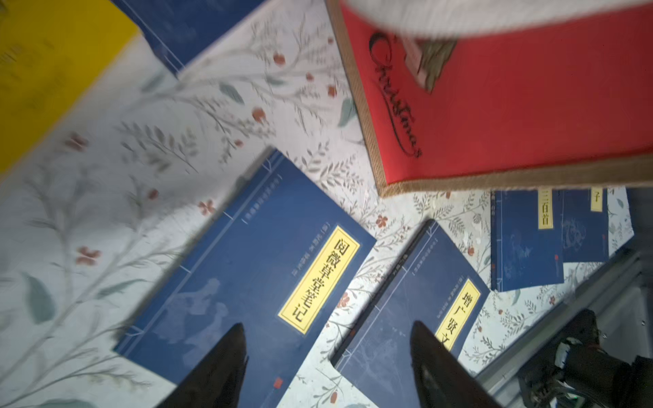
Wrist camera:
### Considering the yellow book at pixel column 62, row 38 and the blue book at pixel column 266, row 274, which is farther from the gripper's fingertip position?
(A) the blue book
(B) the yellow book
(B) the yellow book

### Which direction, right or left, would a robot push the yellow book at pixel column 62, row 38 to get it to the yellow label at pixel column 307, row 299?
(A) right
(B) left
(A) right

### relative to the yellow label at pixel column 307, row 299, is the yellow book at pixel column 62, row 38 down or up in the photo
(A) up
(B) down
(A) up

